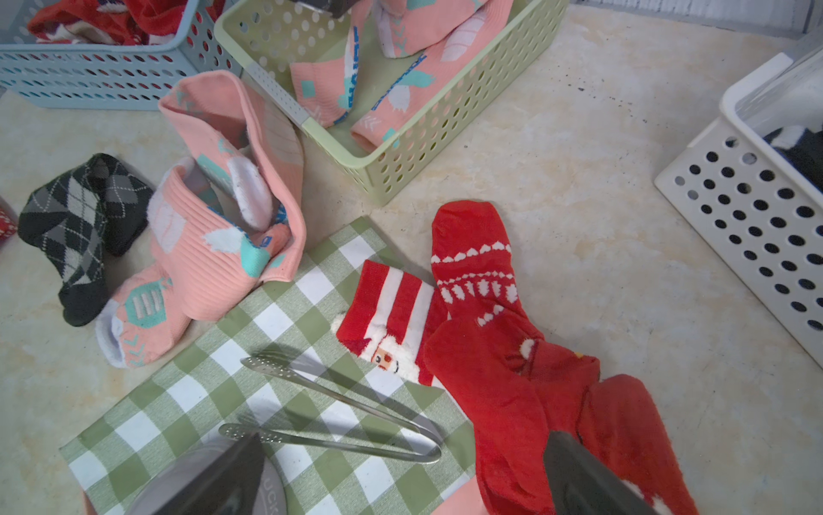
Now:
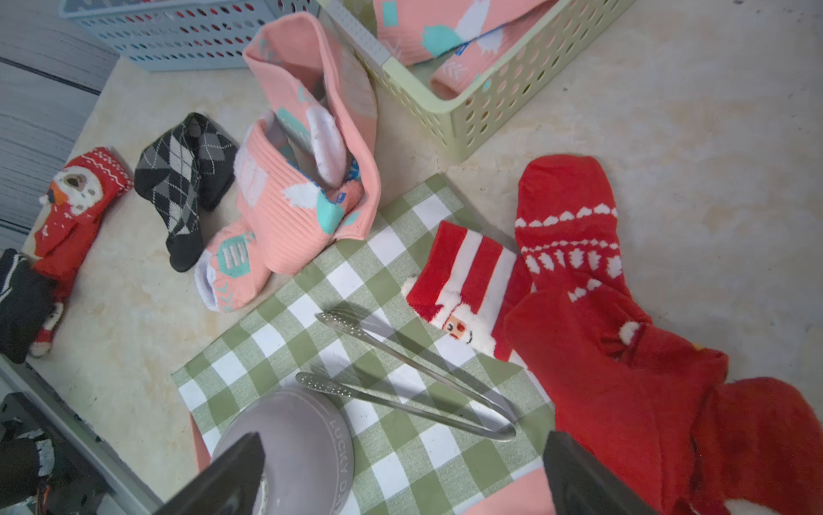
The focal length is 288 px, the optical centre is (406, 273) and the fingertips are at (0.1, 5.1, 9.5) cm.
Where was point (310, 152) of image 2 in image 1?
[233, 198]
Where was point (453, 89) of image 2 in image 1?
[371, 141]
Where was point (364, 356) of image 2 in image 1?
[295, 398]
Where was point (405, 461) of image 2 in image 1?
[341, 501]
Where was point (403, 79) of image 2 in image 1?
[321, 137]
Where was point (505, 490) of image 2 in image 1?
[436, 511]
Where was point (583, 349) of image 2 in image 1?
[491, 367]
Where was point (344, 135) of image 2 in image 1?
[268, 183]
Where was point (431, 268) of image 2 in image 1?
[358, 304]
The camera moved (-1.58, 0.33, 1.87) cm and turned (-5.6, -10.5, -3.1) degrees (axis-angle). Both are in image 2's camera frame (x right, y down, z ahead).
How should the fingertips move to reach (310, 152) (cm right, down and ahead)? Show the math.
In image 1: (233, 198)
Lens distortion: small, but non-square pixels can throw off triangulation
Depth by eye ≈ 24.7 cm
Right of the camera ≈ -8.2 cm
Down from the camera ≈ -9.7 cm
From the fingertips = (right, down, depth) − fingertips = (-8.2, -9.7, 24.7) − (0.1, 5.1, 9.5) = (-8.3, -14.8, 15.2) cm
If I closed now, would that point be between the fingertips? no
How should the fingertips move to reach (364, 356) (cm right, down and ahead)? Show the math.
In image 1: (295, 398)
Lens distortion: small
Corrected for the turn = (295, 398) rotated by (5.6, 10.5, 3.1) degrees = (350, 356)
Shift in x = 350 − 364 = -14 px
Pixels from centre = 350 − 406 = -56 px
Depth = (focal length × move right − pixels from centre × move ahead) ÷ shift = (288 × (-1.58) − (-56) × 1.87) ÷ (-14) = (-455.04 − (-104.72)) ÷ (-14) = -350.32 ÷ (-14) = 25.0 cm
Right of the camera ≈ -3.6 cm
Down from the camera ≈ 6.7 cm
From the fingertips = (right, down, depth) − fingertips = (-3.6, 6.7, 25.0) − (0.1, 5.1, 9.5) = (-3.7, 1.6, 15.5) cm
If I closed now, would that point be between the fingertips? no
